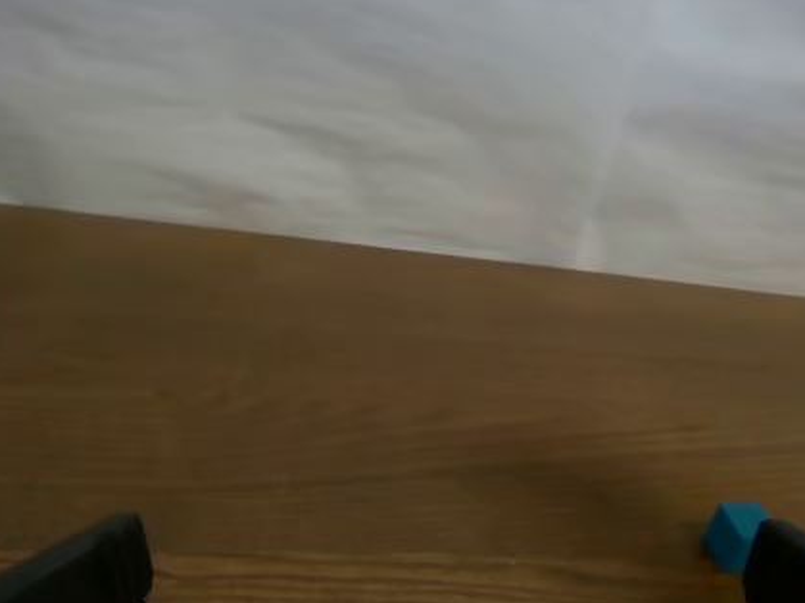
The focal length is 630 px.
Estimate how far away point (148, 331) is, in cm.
44.1
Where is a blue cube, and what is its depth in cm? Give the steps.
Location: (736, 519)
Edge pixels: (718, 565), (746, 504)
Span in the image = sqrt((746 - 718)^2 + (565 - 504)^2) = 67 px
Actual span ≈ 3.8 cm
Distance from the camera = focal length * actual span / span in the image = 630 * 3.8 / 67 = 35.7 cm
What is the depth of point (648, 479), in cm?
39.8
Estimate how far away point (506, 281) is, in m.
0.624
